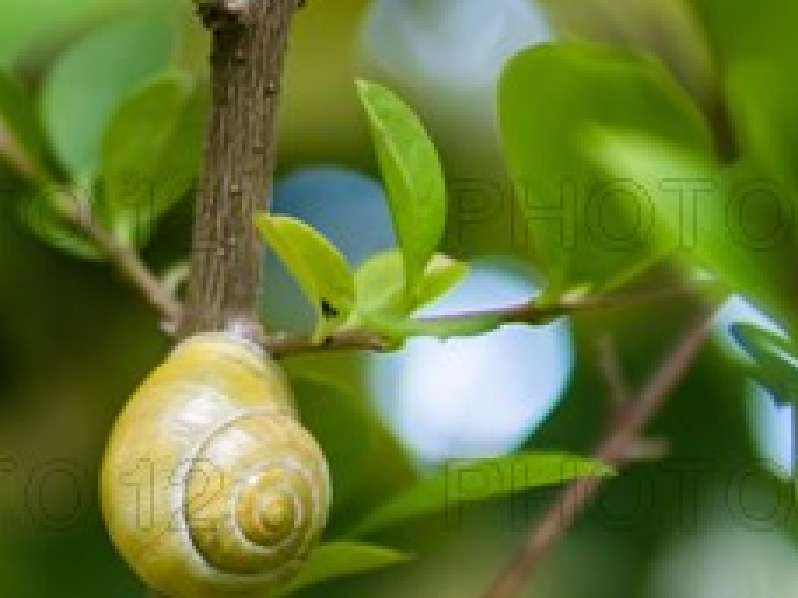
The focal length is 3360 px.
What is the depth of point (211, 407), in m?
0.270
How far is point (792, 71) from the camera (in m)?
0.203
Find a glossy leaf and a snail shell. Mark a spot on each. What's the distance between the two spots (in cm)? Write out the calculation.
Glossy leaf: pixel (477, 484), depth ~ 26.4 cm
Snail shell: pixel (215, 477), depth ~ 26.4 cm
Offset in the image plane ~ 2.1 cm
Depth offset = 26.4 - 26.4 = 0.0 cm
Distance = sqrt(offset in the image plane**2 + depth offset**2) = sqrt(2.1**2 + 0.0**2) = 2.1 cm
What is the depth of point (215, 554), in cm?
27.2
